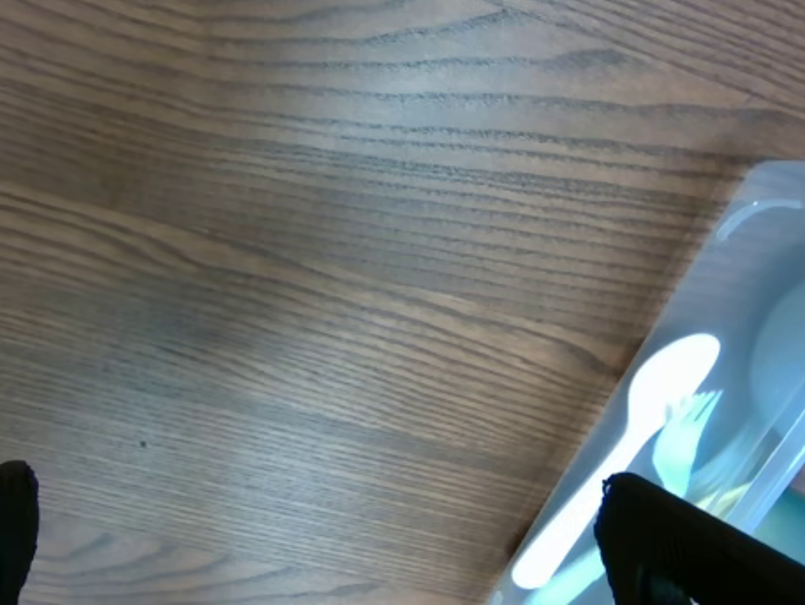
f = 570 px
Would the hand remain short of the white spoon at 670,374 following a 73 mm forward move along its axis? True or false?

true

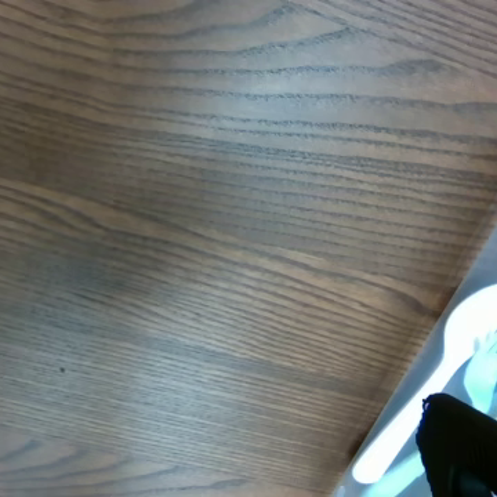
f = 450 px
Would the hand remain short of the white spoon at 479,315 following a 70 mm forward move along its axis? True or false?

true

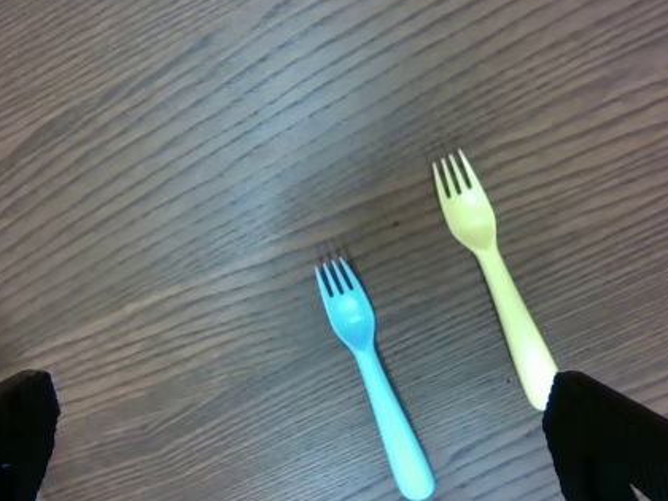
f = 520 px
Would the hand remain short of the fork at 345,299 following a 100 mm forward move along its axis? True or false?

true

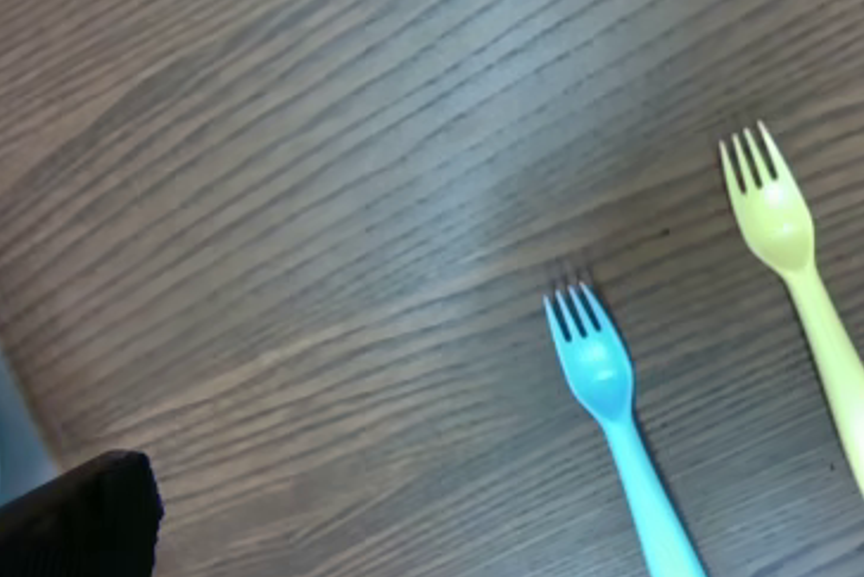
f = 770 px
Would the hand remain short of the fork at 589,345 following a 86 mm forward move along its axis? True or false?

true

